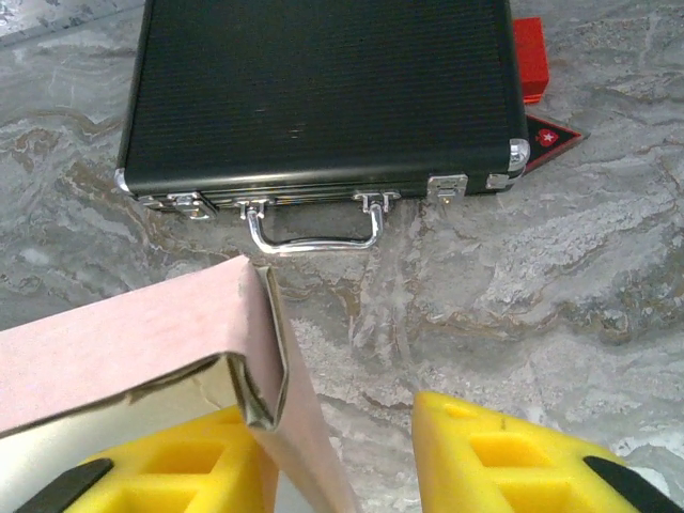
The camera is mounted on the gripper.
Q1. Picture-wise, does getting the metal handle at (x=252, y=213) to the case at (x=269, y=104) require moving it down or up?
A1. up

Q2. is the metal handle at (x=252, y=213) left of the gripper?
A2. yes

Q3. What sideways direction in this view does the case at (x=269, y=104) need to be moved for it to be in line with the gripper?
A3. right

